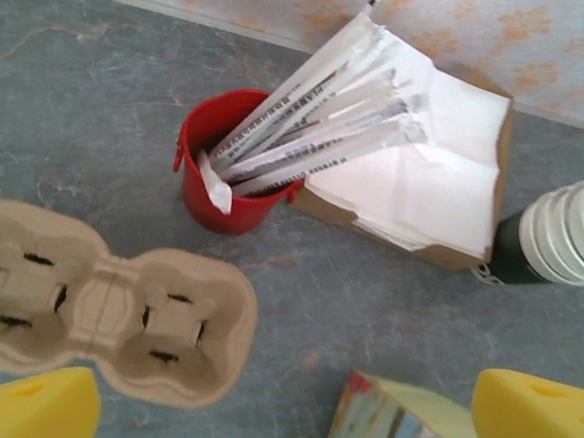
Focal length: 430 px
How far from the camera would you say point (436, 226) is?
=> 17.2 inches
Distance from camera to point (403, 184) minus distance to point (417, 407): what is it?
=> 6.3 inches
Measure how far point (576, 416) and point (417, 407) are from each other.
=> 9.4 inches
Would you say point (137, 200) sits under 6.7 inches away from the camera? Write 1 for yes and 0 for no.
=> 0
